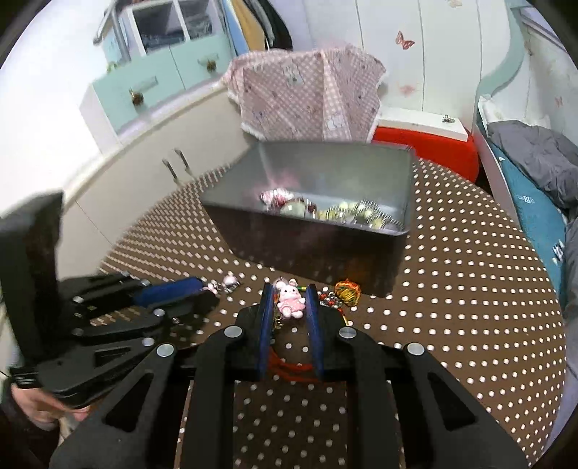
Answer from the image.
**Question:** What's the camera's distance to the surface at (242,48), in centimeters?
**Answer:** 83.7 cm.

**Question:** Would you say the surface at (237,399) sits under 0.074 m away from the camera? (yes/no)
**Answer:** No.

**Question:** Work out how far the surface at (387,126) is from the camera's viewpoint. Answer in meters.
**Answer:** 1.095 m.

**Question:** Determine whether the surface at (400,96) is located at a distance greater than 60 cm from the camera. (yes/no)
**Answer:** Yes.

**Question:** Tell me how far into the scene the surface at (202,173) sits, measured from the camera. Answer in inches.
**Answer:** 34.7 in.

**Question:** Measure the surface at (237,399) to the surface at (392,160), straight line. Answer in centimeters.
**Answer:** 21.1 cm.

